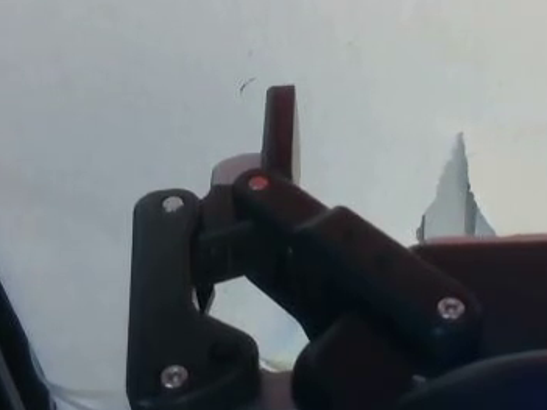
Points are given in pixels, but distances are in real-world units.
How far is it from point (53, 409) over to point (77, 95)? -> 39.0 cm
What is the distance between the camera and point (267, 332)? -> 83.3 cm
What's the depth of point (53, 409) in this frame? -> 93.2 cm
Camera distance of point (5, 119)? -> 68.1 cm
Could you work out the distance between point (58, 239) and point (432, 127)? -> 30.8 cm
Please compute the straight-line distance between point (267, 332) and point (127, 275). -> 13.3 cm
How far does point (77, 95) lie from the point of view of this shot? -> 66.4 cm
